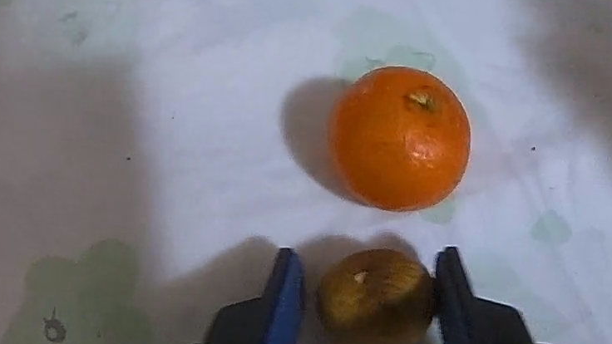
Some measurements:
In terms of actual size, which is smaller: the small brownish-yellow fruit at <375, 302> or the orange at <398, 133>? -> the small brownish-yellow fruit
How should the orange at <398, 133> be displaced, using the camera's left/right, up/down and forward/back directions, so that it sits where the small brownish-yellow fruit at <375, 302> is? (Unit: inches) -> 0.2 inches left, 1.4 inches down, 0.7 inches back
